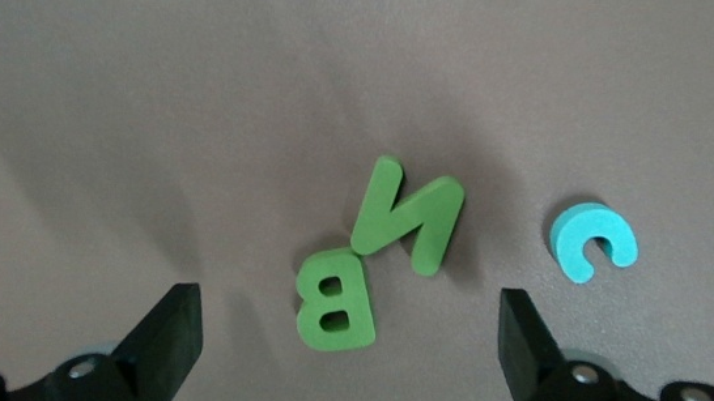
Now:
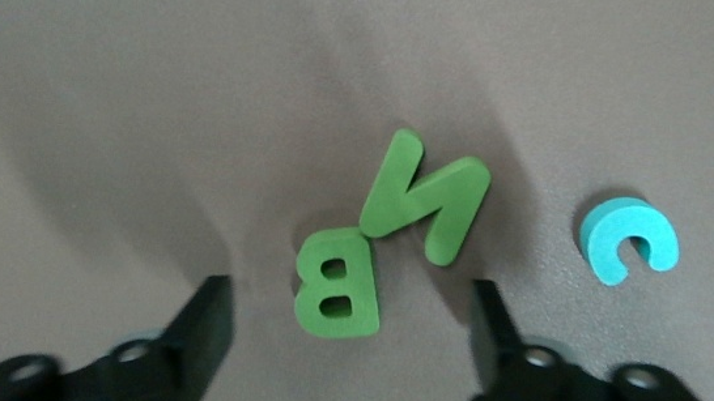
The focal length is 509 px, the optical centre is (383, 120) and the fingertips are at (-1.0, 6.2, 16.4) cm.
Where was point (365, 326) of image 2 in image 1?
[362, 338]
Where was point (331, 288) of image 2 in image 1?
[329, 304]
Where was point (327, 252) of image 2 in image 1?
[323, 271]
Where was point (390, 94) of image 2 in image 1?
[370, 125]
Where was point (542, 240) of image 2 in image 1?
[516, 247]
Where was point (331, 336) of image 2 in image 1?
[332, 349]
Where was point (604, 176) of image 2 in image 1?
[566, 185]
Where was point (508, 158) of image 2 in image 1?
[479, 174]
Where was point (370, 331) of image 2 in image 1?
[367, 342]
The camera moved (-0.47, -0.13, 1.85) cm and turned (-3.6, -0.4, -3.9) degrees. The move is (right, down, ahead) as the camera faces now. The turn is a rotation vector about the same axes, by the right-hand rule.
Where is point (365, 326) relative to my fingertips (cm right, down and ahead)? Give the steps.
Same point in image 1: (362, 338)
Lens distortion: small
With the camera's turn undone = (362, 338) rotated by (3.6, 0.4, 3.9) degrees = (353, 299)
Shift in y = 299 − 326 = -27 px
Pixels from centre = 299 − 120 = 179 px
Depth = (focal length × move down − pixels from centre × move ahead) ÷ shift = (509 × (-0.13) − 179 × 1.85) ÷ (-27) = (-66.17 − 331.15) ÷ (-27) = -397.32 ÷ (-27) = 14.7 cm
Right of the camera = (x − centre x) × depth ÷ focal length = (365 − 383) × 14.7 ÷ 509 = -0.5 cm
Down from the camera = (y − centre y) × depth ÷ focal length = (326 − 120) × 14.7 ÷ 509 = 5.9 cm
Offset = (right, down, depth) − fingertips = (-0.5, 5.9, 14.7) − (-1.0, 6.2, 16.4) = (0.5, -0.3, -1.7) cm
Between the fingers? yes
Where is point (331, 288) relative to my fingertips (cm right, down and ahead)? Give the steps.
Same point in image 1: (329, 304)
Lens distortion: small
With the camera's turn undone = (329, 304) rotated by (3.6, 0.4, 3.9) degrees = (323, 265)
Shift in y = 265 − 288 = -23 px
Pixels from centre = 265 − 120 = 145 px
Depth = (focal length × move down − pixels from centre × move ahead) ÷ shift = (509 × (-0.13) − 145 × 1.85) ÷ (-23) = (-66.17 − 268.25) ÷ (-23) = -334.42 ÷ (-23) = 14.5 cm
Right of the camera = (x − centre x) × depth ÷ focal length = (331 − 383) × 14.5 ÷ 509 = -1.5 cm
Down from the camera = (y − centre y) × depth ÷ focal length = (288 − 120) × 14.5 ÷ 509 = 4.8 cm
Offset = (right, down, depth) − fingertips = (-1.5, 4.8, 14.5) − (-1.0, 6.2, 16.4) = (-0.5, -1.4, -1.9) cm
Between the fingers? maybe
